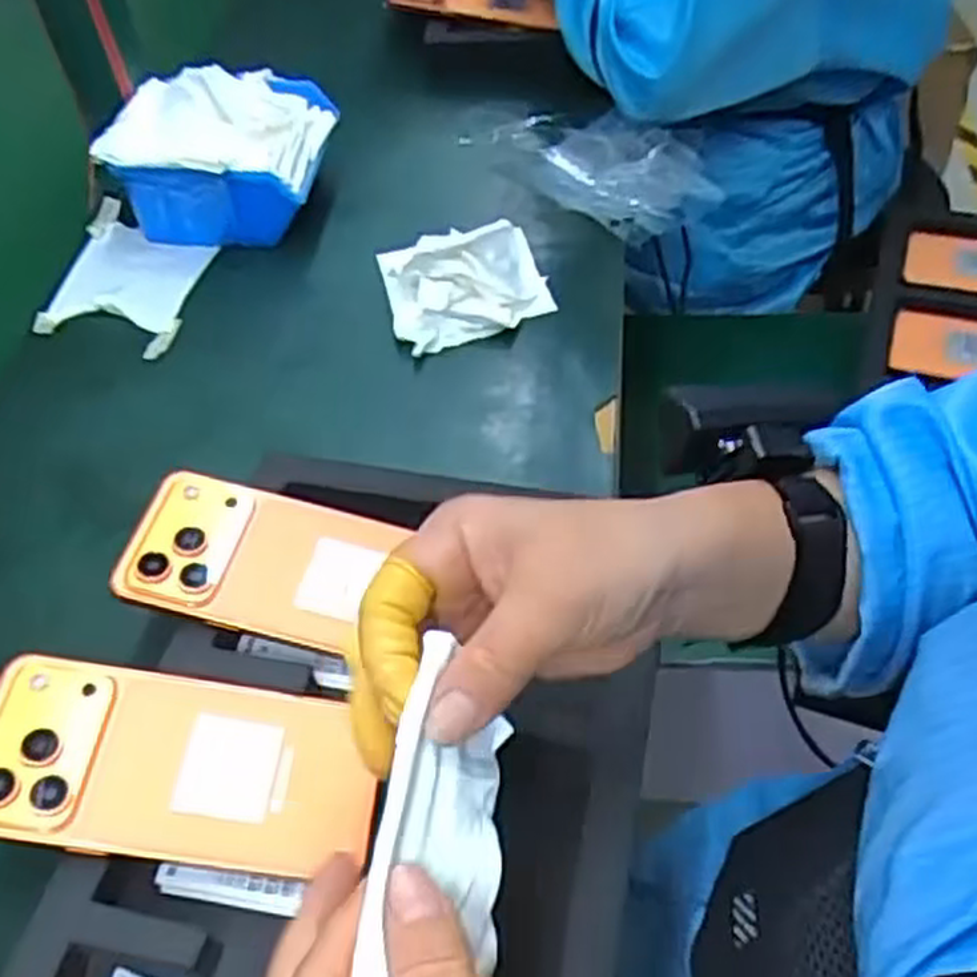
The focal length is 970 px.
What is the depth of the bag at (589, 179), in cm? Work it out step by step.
Endpoints: (460, 138), (720, 200)
Physical size ≈ 20.1 cm
Apparent size = sqrt((720 - 460)^2 + (200 - 138)^2) = 267 px
Distance = focal length * physical size / apparent size = 970 * 20.1 / 267 = 73.0 cm
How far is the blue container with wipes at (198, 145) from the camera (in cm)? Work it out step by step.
Endpoints: (89, 153), (323, 153)
Physical size ≈ 16.9 cm
Apparent size = 323 - 89 = 234 px
Distance = focal length * physical size / apparent size = 970 * 16.9 / 234 = 70.1 cm
